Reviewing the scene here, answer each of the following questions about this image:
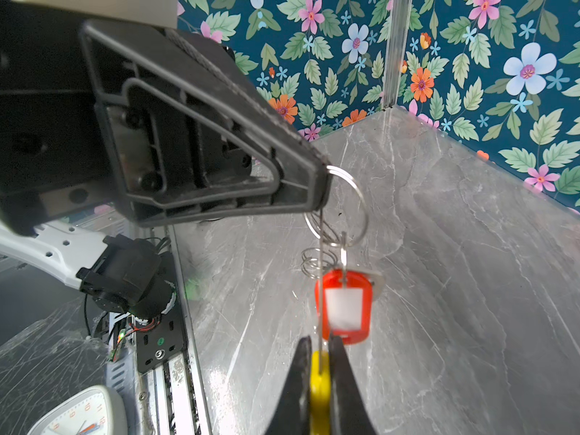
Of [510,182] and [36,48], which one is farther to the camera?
[510,182]

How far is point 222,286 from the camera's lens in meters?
0.47

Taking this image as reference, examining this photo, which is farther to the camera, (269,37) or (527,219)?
(269,37)

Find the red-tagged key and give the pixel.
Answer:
(345,305)

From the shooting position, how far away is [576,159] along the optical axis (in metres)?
0.40

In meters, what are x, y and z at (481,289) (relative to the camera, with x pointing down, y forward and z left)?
(0.111, 0.371, -0.315)

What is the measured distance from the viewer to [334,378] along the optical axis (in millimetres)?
72

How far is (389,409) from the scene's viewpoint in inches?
12.28

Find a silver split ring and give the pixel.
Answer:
[362, 198]

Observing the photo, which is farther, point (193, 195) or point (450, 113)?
point (450, 113)

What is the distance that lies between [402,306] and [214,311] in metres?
0.32

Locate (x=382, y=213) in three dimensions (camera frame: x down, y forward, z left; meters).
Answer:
(-0.008, 0.498, -0.198)

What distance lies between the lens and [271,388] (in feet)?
1.16

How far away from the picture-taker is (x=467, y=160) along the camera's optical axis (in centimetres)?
54.6

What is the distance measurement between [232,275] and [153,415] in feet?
0.67

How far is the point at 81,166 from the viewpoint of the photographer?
3.69 inches

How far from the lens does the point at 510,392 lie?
0.29 m

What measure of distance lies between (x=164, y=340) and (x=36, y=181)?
1.315ft

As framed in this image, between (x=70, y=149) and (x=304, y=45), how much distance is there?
0.65 m
